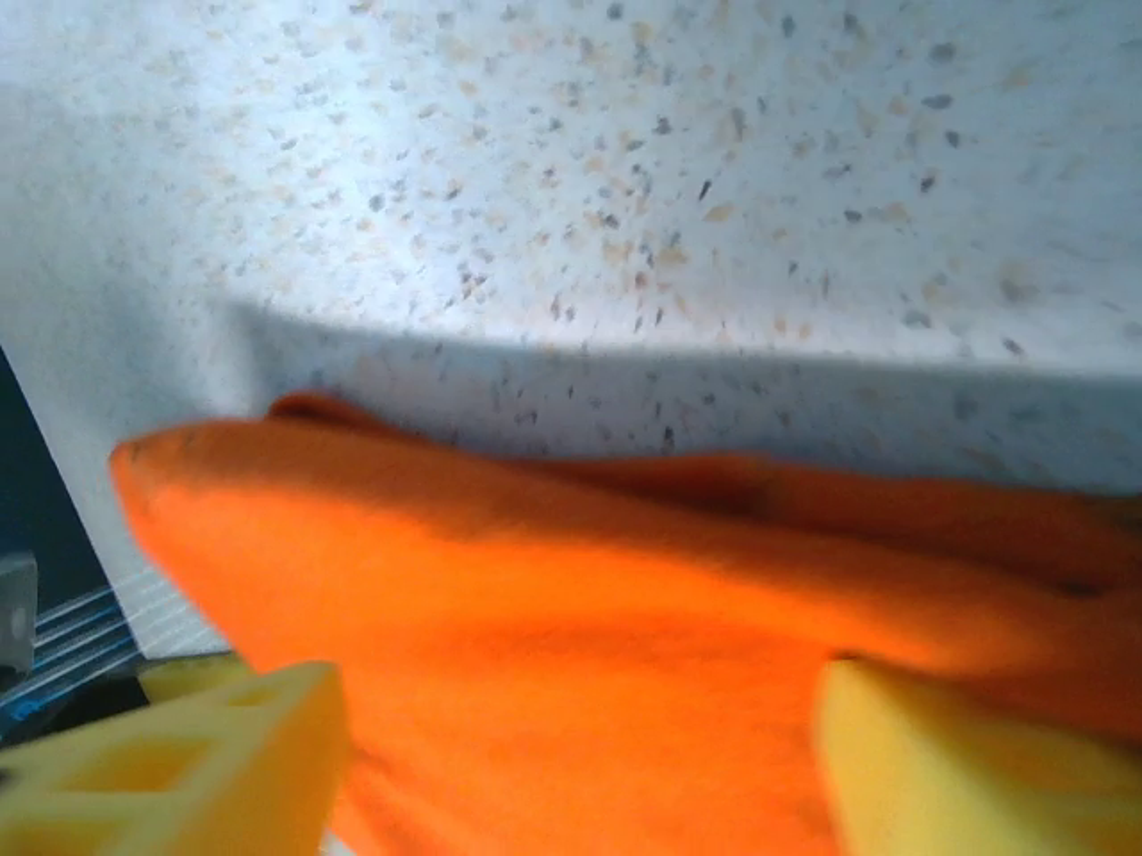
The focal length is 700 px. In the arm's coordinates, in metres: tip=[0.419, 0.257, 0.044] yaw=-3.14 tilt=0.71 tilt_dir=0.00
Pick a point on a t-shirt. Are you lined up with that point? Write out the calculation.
T-shirt: pixel (589, 591)
Spot straight below the gripper: (663, 621)
Offset right in the image ~ -0.013 m
Offset up in the image ~ 0.000 m
Image right, in the arm's axes = (cos(yaw), sin(yaw)) = (cos(-3.14), sin(-3.14)) = (-1.000, -0.002)
Image up, in the arm's axes = (-sin(yaw), cos(yaw)) = (0.002, -1.000)
Move = offset right * image right + offset up * image up = -0.013 * (-1.000, -0.002) + 0.000 * (0.002, -1.000) = (0.013, 0.000) m
Target = tip + move = (0.419, 0.257) + (0.013, 0.000) = (0.432, 0.257) m
Distance to move = sqrt(0.013**2 + 0.000**2) = 0.013 m
Lined up (within 0.02 m)? 0.013 < 0.02, so yes
